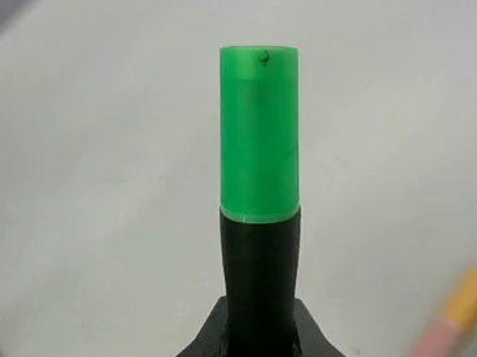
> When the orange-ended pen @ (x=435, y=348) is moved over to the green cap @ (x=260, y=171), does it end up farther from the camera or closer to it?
closer
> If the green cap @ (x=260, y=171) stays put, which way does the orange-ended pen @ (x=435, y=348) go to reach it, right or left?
left
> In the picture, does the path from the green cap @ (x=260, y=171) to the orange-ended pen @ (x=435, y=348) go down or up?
down
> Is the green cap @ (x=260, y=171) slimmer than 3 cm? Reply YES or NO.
YES
